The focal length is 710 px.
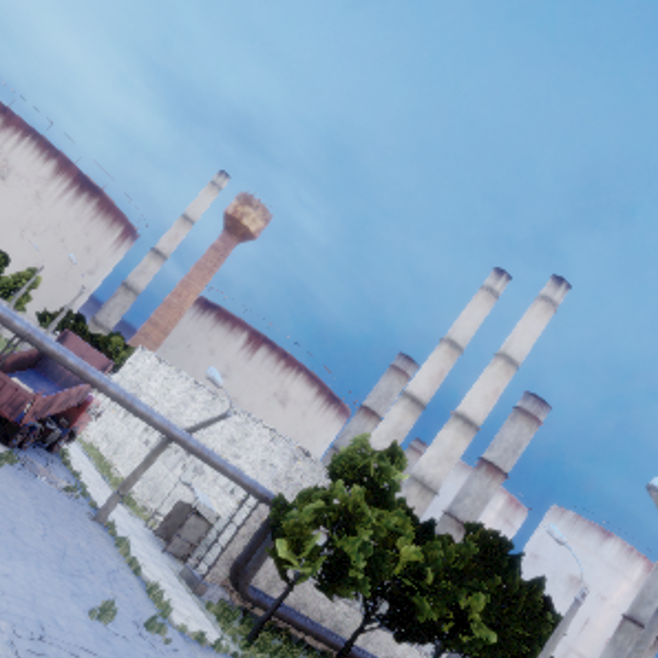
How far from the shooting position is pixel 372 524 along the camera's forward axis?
28.9 metres

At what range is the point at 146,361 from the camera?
53.7 meters

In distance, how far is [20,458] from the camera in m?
32.4

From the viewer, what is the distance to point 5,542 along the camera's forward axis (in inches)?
828

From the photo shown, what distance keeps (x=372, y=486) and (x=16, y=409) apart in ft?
51.0

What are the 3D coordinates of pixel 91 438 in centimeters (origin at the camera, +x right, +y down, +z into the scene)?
(-1700, 812, 5147)

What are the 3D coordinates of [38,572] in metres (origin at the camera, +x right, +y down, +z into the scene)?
(-8.33, 7.13, 20.40)

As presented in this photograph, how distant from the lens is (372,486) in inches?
1125

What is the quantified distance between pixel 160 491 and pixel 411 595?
1794 centimetres

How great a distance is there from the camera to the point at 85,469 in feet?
134

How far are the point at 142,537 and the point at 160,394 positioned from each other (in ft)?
51.7

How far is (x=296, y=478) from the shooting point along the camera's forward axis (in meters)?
34.7

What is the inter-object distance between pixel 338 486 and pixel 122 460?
21936 millimetres

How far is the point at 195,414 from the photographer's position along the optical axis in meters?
43.4

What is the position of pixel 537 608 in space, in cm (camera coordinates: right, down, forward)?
(1011, 1356, 3278)

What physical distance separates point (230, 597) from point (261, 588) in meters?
1.65

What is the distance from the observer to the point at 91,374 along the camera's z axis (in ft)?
87.6
